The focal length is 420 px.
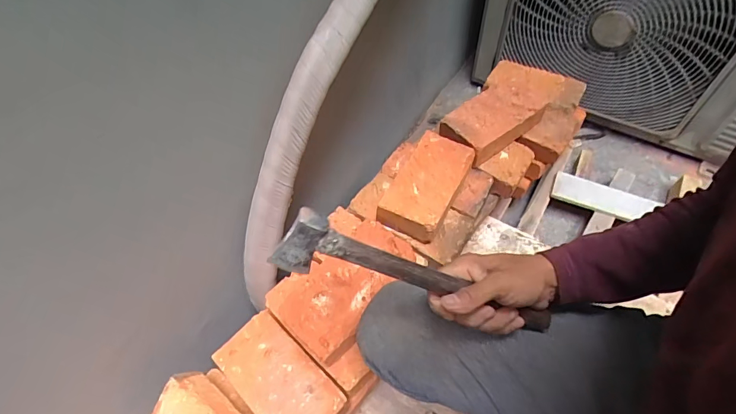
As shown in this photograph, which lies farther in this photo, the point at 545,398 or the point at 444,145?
the point at 444,145

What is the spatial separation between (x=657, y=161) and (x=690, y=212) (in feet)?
2.501

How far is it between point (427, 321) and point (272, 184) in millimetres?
271

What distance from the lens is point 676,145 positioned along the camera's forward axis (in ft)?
3.317

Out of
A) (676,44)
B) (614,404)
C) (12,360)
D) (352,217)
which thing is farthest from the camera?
(676,44)

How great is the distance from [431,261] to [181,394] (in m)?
0.395

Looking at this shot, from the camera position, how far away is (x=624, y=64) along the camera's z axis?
3.089ft

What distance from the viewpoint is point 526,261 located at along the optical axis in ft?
1.359

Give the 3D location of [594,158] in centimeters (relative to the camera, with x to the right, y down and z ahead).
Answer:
(55.1, -11.9, 101.8)

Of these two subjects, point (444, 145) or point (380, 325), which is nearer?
point (380, 325)

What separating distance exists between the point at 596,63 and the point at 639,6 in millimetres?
155

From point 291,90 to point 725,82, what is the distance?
34.99 inches

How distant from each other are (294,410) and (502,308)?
31.8 cm

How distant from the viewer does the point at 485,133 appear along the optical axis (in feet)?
2.457

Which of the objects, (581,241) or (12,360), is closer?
(581,241)

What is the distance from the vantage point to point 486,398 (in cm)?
43.2

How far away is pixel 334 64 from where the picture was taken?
21.05 inches

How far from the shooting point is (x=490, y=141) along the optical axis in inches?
29.63

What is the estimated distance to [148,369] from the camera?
631 millimetres

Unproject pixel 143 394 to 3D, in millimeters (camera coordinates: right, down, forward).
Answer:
(-339, 284, 632)

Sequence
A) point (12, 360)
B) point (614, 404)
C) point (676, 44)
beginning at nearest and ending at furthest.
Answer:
point (614, 404), point (12, 360), point (676, 44)

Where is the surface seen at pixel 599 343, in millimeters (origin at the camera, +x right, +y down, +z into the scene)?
(237, 139, 428)

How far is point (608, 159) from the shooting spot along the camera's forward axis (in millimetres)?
1032
